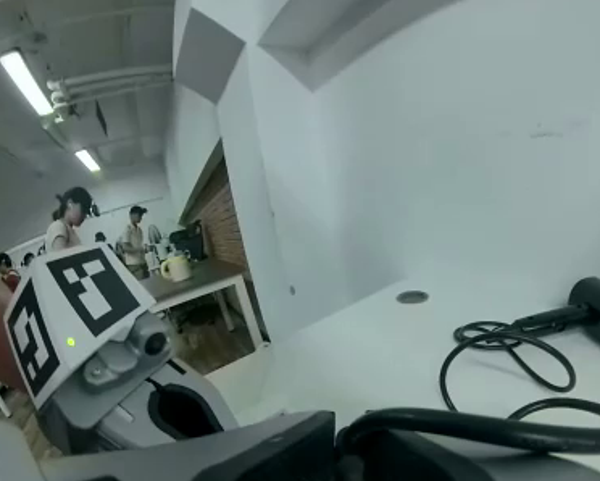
How far off is the spot at pixel (410, 310) from whoever took this picture, in centimeters? Answer: Roughly 41.0cm.
Can you tell how far the spot at pixel (333, 207) is from the camera, in centimeters? Answer: Roughly 80.8cm.
Estimate how far from the lens the spot at pixel (276, 155) is. Use centimeters. Answer: Roughly 74.9cm.
